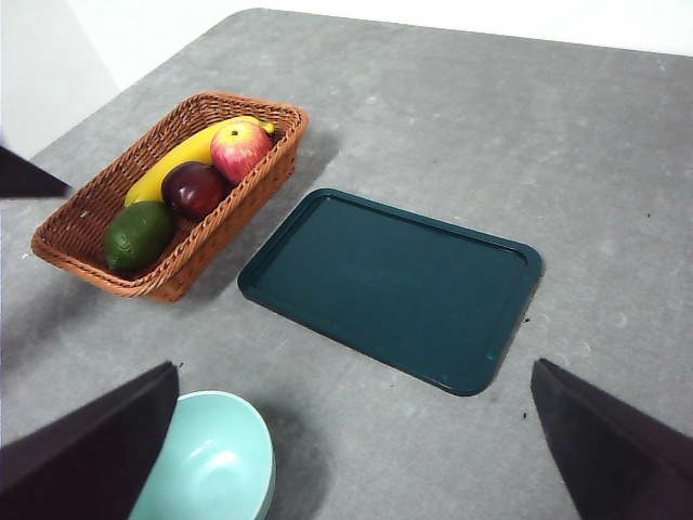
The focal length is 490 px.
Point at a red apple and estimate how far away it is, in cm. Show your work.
Position in the image: (240, 150)
Edge pixels: (217, 167), (260, 126)
Size in the image = √((260 − 217)² + (167 − 126)²) = 59 px
Actual size ≈ 6.7 cm
Depth = focal length × actual size / size in the image = 490 × 6.7 / 59 = 55.6 cm
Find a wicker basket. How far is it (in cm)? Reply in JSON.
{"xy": [76, 242], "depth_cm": 54.6}
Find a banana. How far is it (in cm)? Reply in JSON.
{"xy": [186, 159], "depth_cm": 57.8}
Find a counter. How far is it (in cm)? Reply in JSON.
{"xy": [606, 174], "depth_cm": 51.0}
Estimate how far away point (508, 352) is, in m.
0.404
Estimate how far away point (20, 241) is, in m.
0.617
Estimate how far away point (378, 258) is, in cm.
49.0
